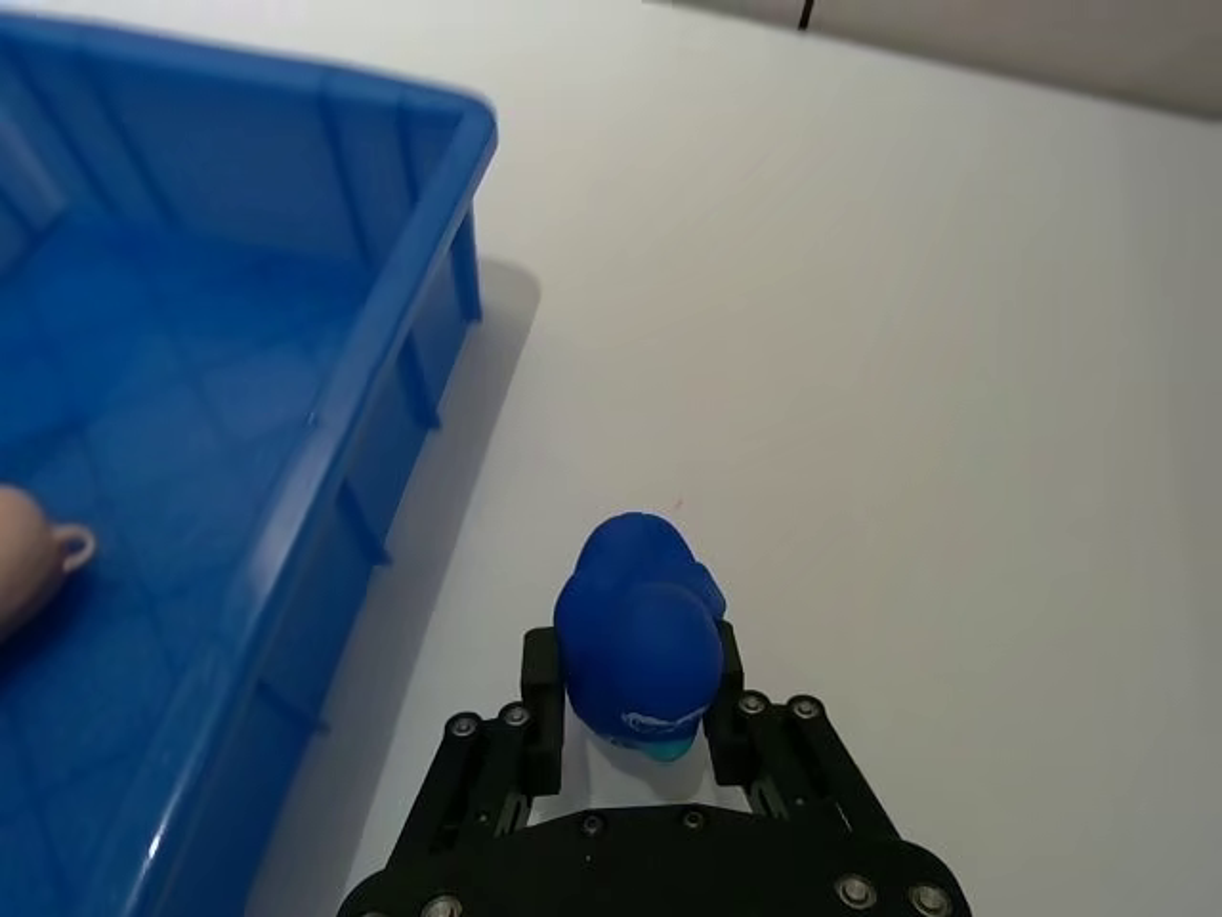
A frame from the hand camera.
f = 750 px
Prompt: width of the blue toy? Answer in cm.
Response: The blue toy: about 4 cm.

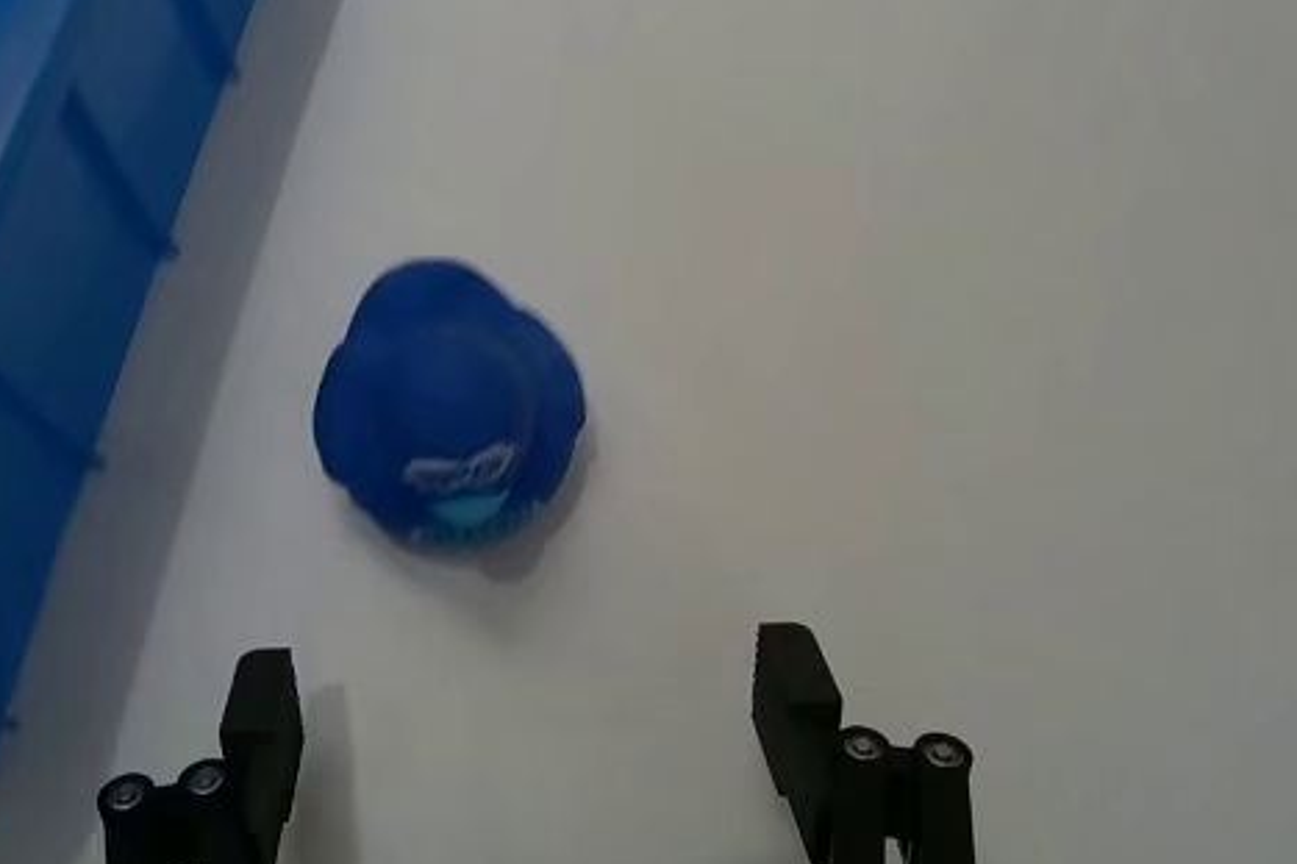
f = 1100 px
Prompt: width of the small round blue toy? Answer in cm.
Response: The small round blue toy: about 5 cm.

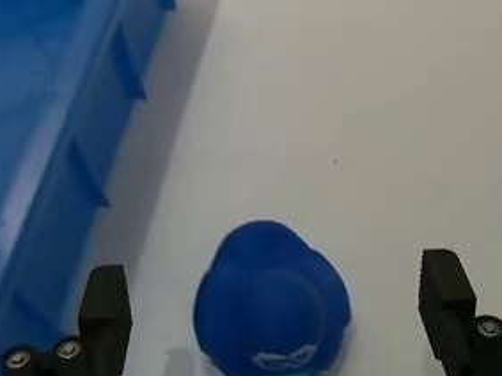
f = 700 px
Prompt: width of the small blue toy? Answer in cm.
Response: The small blue toy: about 5 cm.

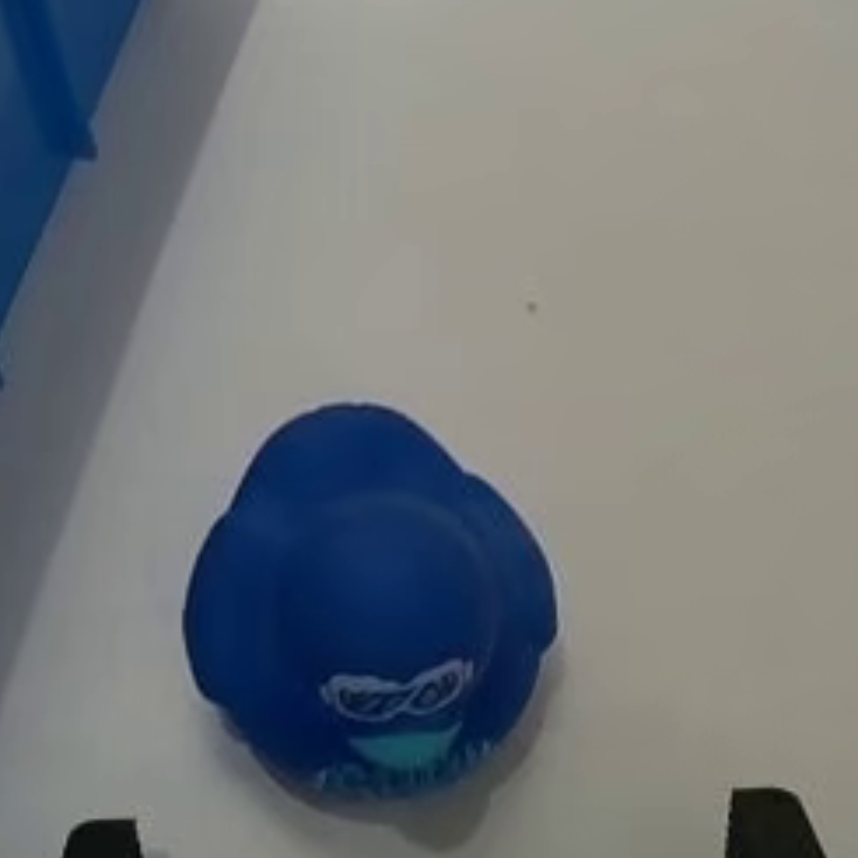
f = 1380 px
Prompt: width of the round blue toy? Answer in cm.
Response: The round blue toy: about 5 cm.

